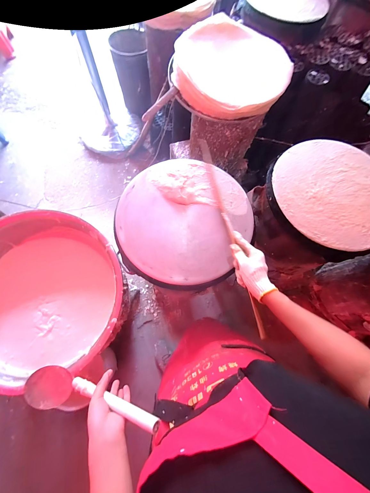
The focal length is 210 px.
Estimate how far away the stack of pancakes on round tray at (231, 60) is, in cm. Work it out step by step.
Endpoints: (172, 67), (293, 67)
True size: about 41.2 cm
Size in the image = 293 - 172 = 121 px
Depth = focal length * true size / size in the image = 210 * 41.2 / 121 = 71.5 cm
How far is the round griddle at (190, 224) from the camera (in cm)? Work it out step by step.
Endpoints: (114, 224), (254, 224)
True size: about 38.1 cm
Size in the image = 254 - 114 = 140 px
Depth = focal length * true size / size in the image = 210 * 38.1 / 140 = 57.1 cm
